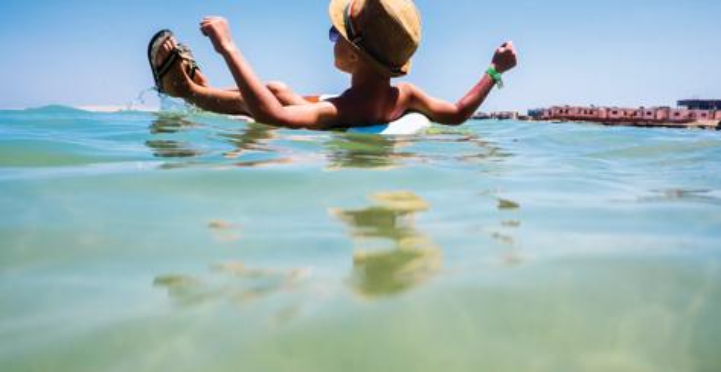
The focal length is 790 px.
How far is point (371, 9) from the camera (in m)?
1.852
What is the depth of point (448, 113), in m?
2.212
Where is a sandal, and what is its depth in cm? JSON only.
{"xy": [169, 60], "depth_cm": 209.6}
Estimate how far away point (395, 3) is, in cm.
188.0
